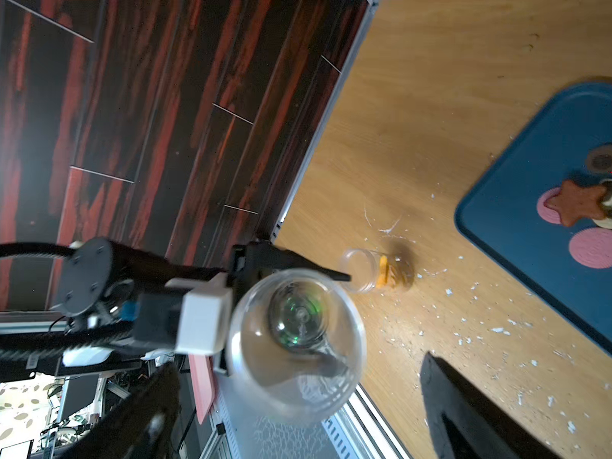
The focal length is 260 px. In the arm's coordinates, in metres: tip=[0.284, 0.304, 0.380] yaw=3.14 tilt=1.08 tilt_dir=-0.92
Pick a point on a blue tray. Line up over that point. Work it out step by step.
Blue tray: at (569, 289)
Where the gripper would land: (359, 363)
Error right in the image ≈ 0.060 m
Error up in the image ≈ 0.050 m
Image right, in the arm's axes = (cos(yaw), sin(yaw)) = (cos(3.14), sin(3.14)) = (-1.000, 0.002)
Image up, in the arm's axes = (-sin(yaw), cos(yaw)) = (-0.002, -1.000)
Move = error right · image right + error up · image up = 0.060 · (-1.000, 0.002) + 0.050 · (-0.002, -1.000) = (-0.060, -0.050) m
Goal = tip + move = (0.284, 0.304) + (-0.060, -0.050) = (0.224, 0.254) m
Length of the move = √((-0.060)² + (-0.050)²) = 0.078 m
Lined up already (within 0.02 m)? 0.078 ≥ 0.02, so no
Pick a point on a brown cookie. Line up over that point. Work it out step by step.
Brown cookie: at (574, 203)
Where the gripper would land: (359, 363)
Error right in the image ≈ 0.085 m
Error up in the image ≈ 0.137 m
Image right, in the arm's axes = (cos(yaw), sin(yaw)) = (cos(3.14), sin(3.14)) = (-1.000, 0.002)
Image up, in the arm's axes = (-sin(yaw), cos(yaw)) = (-0.002, -1.000)
Move = error right · image right + error up · image up = 0.085 · (-1.000, 0.002) + 0.137 · (-0.002, -1.000) = (-0.085, -0.137) m
Goal = tip + move = (0.284, 0.304) + (-0.085, -0.137) = (0.199, 0.167) m
Length of the move = √((-0.085)² + (-0.137)²) = 0.161 m
Lined up already (within 0.02 m)? 0.161 ≥ 0.02, so no
